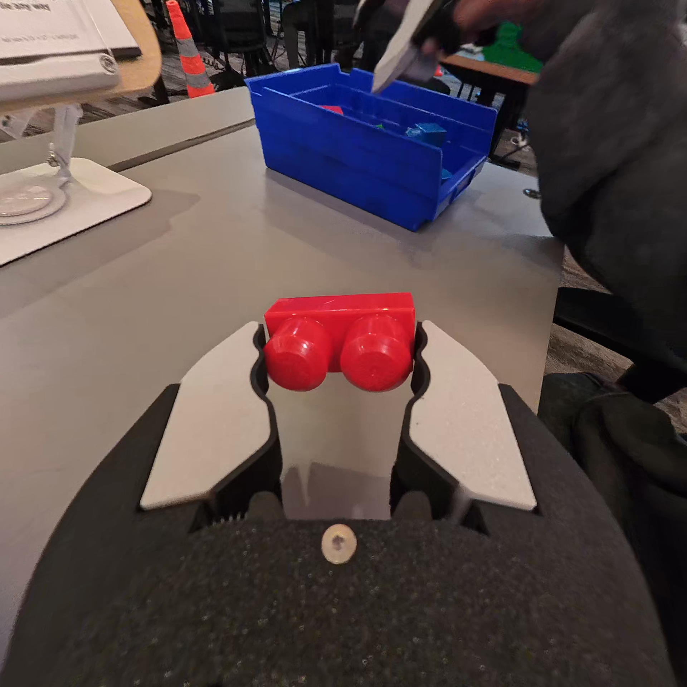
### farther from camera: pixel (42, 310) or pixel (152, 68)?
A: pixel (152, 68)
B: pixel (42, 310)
A

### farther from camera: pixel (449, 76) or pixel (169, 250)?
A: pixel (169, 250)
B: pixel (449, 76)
B

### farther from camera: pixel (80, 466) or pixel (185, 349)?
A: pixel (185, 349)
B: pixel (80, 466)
A

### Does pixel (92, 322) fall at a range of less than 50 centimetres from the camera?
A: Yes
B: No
A

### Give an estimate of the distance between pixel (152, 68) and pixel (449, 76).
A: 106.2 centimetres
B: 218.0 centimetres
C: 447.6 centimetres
C

